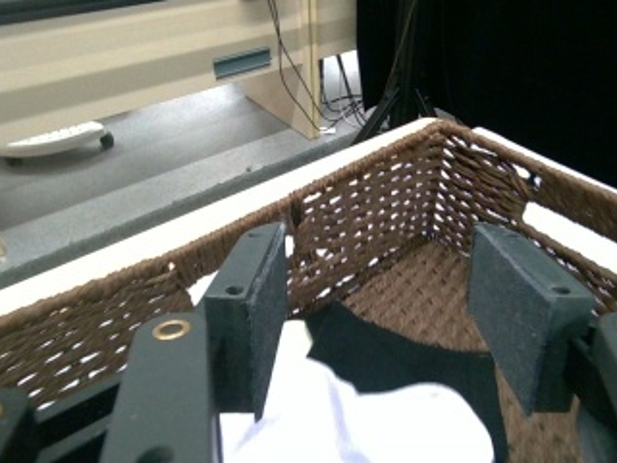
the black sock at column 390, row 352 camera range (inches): 10.6
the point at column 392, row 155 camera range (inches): 12.2
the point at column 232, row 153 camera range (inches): 67.2
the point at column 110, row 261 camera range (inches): 15.0
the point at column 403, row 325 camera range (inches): 12.6
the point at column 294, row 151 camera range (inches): 66.7
